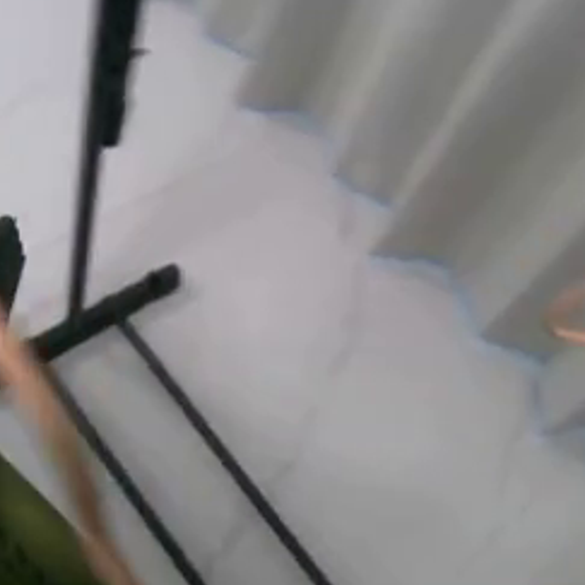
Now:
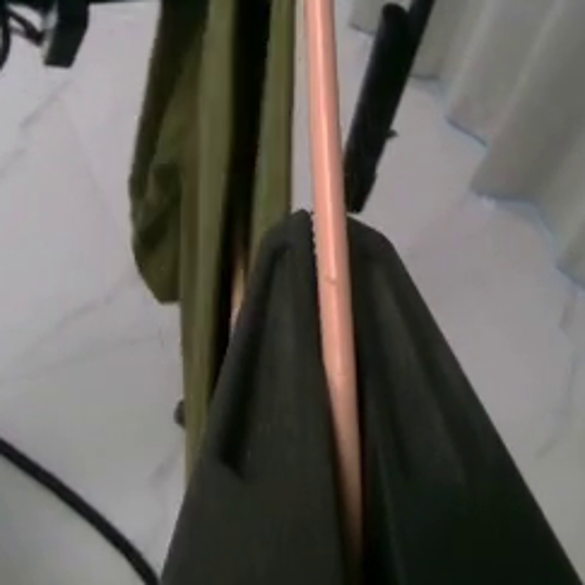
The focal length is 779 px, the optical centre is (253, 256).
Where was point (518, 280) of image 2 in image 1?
[296, 194]
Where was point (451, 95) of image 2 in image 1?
[204, 6]
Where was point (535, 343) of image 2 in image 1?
[321, 255]
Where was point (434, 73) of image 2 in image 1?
out of view
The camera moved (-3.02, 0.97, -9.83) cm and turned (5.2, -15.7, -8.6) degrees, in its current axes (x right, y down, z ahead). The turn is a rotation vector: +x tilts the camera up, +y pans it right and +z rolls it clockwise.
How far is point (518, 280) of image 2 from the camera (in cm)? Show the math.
Same point in image 1: (296, 194)
Lens distortion: small
With the camera's turn undone = (296, 194) rotated by (-5.2, 15.7, 8.6) degrees = (522, 288)
Shift in y = 288 - 280 = 8 px, too small to triangulate
Estimated depth ≈ 146.5 cm
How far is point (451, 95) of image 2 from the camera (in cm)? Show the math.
Same point in image 1: (204, 6)
Lens distortion: small
With the camera's turn undone = (204, 6) rotated by (-5.2, 15.7, 8.6) degrees = (451, 88)
Shift in y = 88 - 95 = -7 px, too small to triangulate
Estimated depth ≈ 166.8 cm
